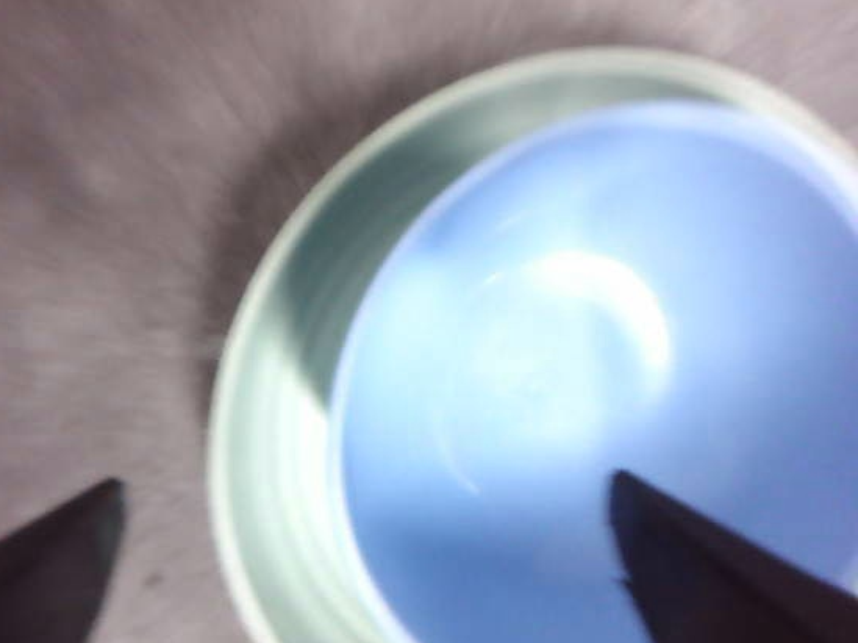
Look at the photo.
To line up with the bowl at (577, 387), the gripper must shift right.
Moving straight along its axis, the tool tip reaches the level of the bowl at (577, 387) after 82 millimeters.
